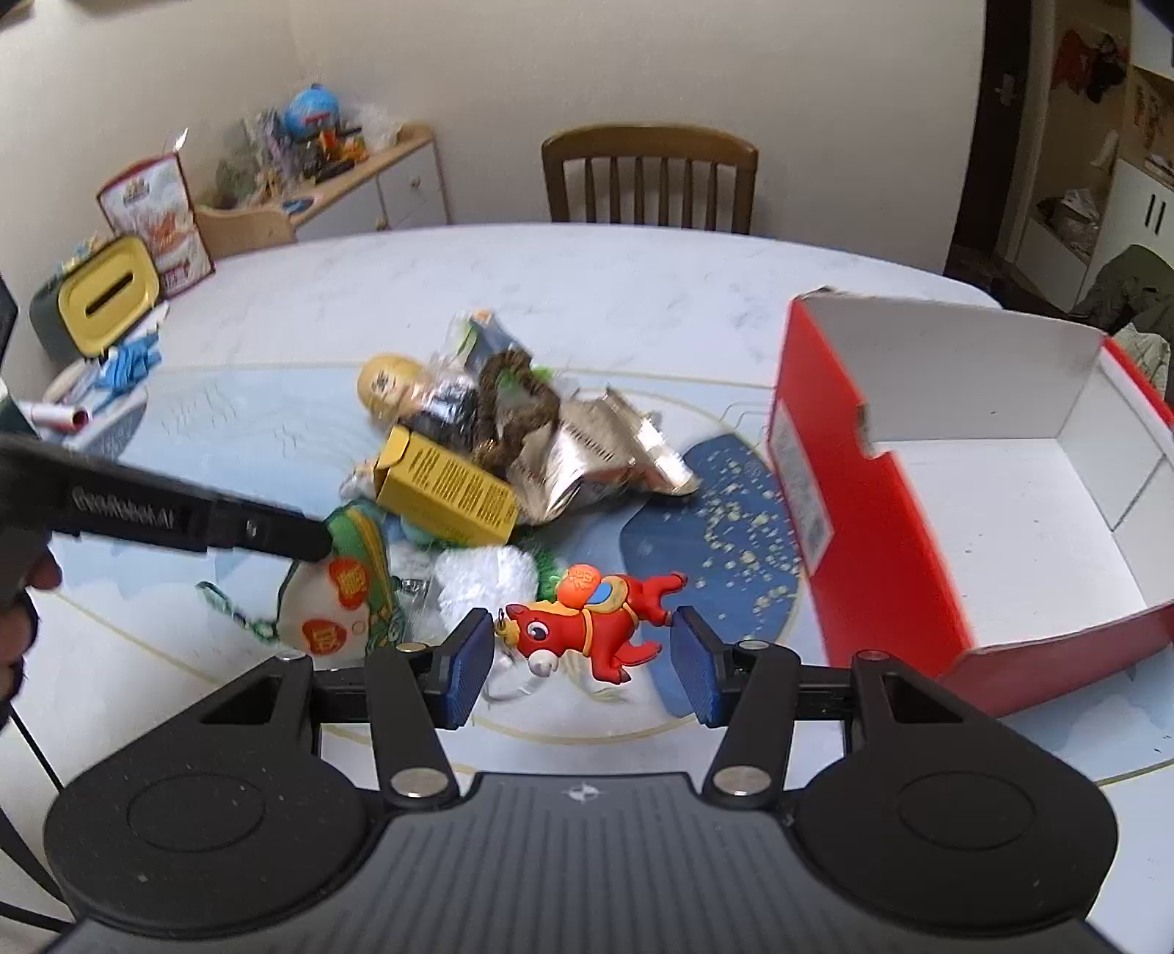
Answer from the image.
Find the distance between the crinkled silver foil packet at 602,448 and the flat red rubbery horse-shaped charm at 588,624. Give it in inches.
Roughly 6.8 in.

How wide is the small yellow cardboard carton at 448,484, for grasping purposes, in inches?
Roughly 1.7 in.

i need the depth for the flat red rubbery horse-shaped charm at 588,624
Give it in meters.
Roughly 0.139 m.

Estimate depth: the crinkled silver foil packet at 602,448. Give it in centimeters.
Roughly 30.3 cm.

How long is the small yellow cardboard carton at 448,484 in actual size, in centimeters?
Roughly 7.9 cm.

